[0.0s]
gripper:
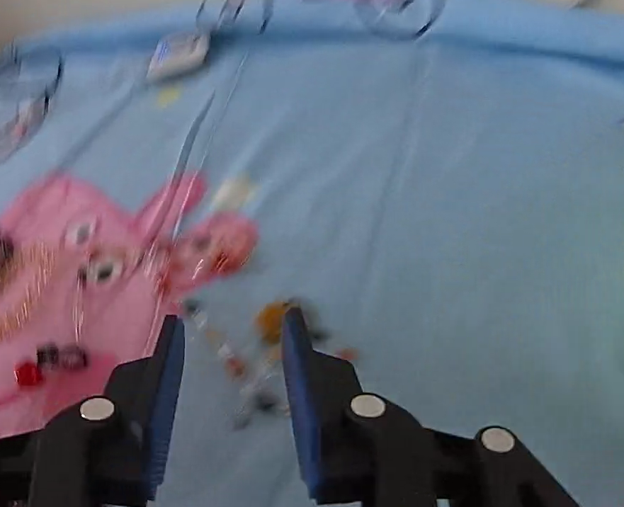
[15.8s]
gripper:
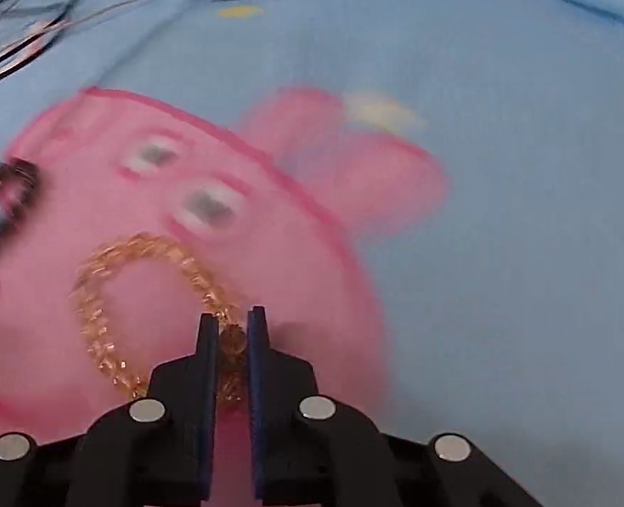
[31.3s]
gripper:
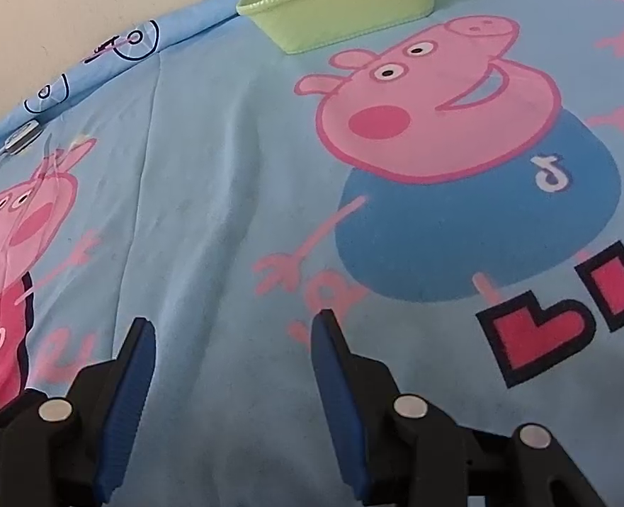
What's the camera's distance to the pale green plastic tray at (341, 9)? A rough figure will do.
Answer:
roughly 28 centimetres
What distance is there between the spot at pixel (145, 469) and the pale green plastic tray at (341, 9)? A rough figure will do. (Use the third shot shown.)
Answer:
roughly 30 centimetres
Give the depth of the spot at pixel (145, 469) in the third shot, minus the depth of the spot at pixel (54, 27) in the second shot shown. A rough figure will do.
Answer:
-17 centimetres
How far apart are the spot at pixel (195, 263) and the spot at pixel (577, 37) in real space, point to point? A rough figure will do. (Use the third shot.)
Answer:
roughly 26 centimetres
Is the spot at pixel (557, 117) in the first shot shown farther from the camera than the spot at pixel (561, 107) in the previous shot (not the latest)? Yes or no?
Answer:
yes
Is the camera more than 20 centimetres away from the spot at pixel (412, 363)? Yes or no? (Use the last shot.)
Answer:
no
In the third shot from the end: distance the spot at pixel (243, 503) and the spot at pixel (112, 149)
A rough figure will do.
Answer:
roughly 27 centimetres
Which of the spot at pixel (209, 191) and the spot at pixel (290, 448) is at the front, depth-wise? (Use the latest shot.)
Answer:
the spot at pixel (290, 448)
